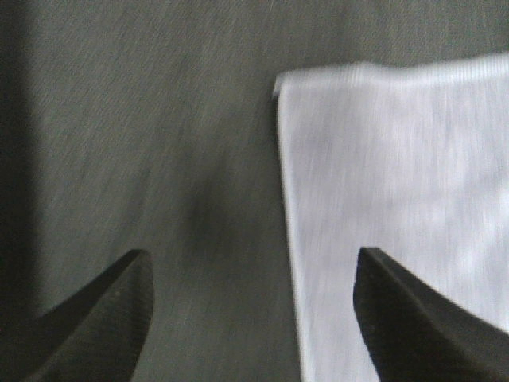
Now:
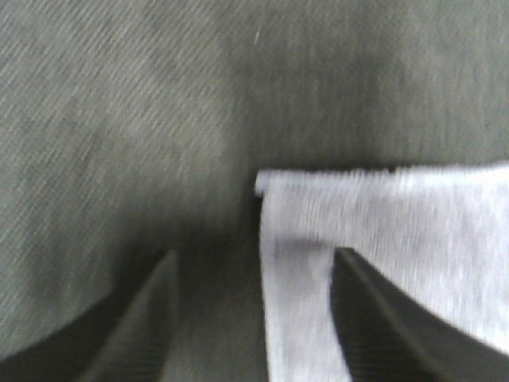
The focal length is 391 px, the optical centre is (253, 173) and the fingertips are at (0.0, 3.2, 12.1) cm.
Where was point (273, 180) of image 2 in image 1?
[286, 81]
